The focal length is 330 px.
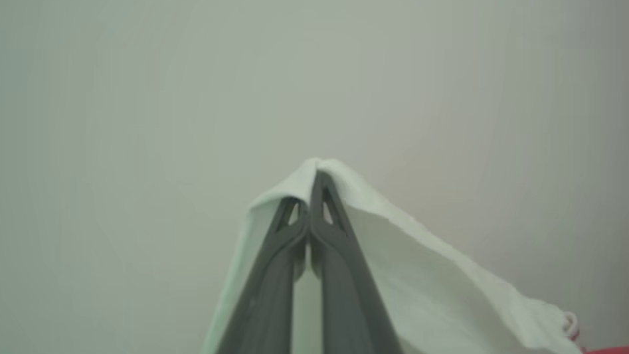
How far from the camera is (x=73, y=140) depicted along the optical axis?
298 millimetres

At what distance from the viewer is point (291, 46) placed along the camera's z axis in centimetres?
36.0

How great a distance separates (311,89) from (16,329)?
36.7 cm

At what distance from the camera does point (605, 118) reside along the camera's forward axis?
0.432m

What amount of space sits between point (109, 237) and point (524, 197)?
0.461 meters

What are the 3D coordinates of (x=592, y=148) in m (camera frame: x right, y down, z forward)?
(0.365, -0.037, 0.427)

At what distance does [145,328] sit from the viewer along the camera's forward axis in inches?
12.35

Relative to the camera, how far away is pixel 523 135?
0.396m

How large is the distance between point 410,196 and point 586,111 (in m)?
0.277

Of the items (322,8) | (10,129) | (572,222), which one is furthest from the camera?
(572,222)

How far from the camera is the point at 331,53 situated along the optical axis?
1.227ft

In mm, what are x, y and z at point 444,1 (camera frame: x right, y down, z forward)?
(159, -215, 385)

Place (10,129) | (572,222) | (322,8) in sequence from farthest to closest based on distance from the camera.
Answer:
(572,222), (322,8), (10,129)

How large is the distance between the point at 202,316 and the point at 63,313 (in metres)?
0.125

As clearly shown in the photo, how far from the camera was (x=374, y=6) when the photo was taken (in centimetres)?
37.7

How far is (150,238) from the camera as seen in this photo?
306mm

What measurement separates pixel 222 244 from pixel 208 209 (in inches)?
1.47

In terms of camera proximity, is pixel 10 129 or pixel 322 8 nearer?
pixel 10 129

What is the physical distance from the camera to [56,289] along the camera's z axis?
29.0 centimetres

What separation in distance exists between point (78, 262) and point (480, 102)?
0.449 meters

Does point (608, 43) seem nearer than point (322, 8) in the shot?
No

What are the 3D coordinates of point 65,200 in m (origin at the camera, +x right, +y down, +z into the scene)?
(-0.227, 0.022, 0.285)
